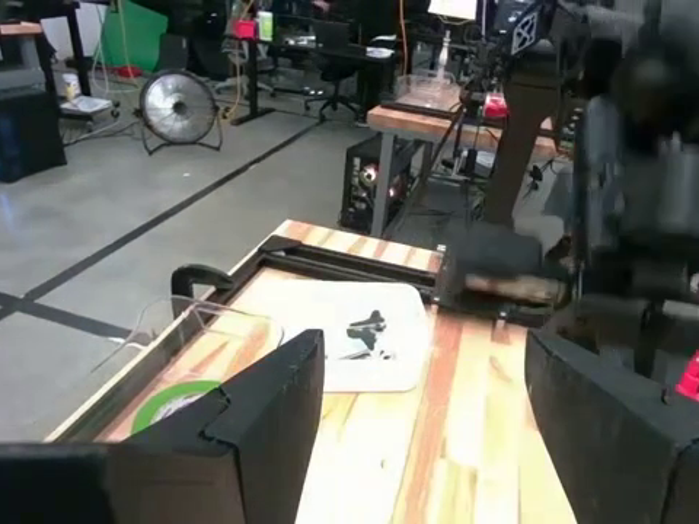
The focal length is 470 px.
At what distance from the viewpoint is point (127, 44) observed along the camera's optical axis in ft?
15.529

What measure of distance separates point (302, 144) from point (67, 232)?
2181 millimetres

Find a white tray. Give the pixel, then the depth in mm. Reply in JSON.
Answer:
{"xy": [396, 366], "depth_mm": 575}

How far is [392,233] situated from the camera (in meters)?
2.456

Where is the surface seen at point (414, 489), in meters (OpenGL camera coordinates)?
(0.068, -0.236, -0.481)

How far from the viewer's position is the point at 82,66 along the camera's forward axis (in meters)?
4.168

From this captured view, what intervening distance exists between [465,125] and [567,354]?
1953mm

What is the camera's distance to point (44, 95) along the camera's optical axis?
10.386ft

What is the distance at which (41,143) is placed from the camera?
322.8cm

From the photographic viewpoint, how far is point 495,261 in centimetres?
21.6

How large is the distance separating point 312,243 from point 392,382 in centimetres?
40.6

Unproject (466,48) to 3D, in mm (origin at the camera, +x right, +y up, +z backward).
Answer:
(660, 1196, -2603)

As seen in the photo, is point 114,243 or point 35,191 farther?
point 35,191

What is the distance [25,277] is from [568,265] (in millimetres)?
2516

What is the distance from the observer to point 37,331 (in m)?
1.901

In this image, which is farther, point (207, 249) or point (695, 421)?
point (207, 249)

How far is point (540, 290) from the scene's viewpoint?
22.3cm

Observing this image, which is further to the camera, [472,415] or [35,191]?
[35,191]
